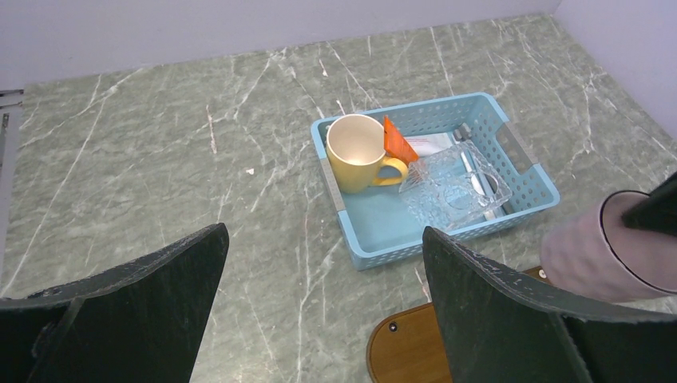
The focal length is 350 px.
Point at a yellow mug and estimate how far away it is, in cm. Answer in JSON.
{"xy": [356, 152], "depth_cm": 46.6}
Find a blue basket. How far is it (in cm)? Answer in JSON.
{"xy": [382, 229], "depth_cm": 49.7}
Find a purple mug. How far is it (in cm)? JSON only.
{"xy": [607, 261], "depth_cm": 27.3}
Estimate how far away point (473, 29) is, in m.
0.767
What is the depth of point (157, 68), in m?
0.616
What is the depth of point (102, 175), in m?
0.500
